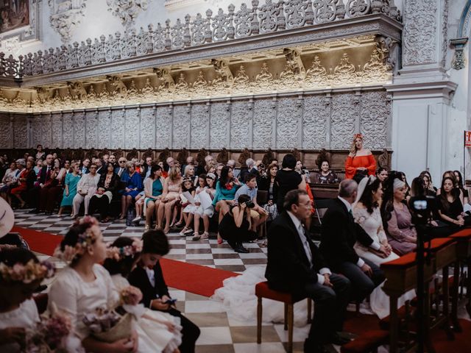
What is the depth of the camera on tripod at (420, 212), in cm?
290.6
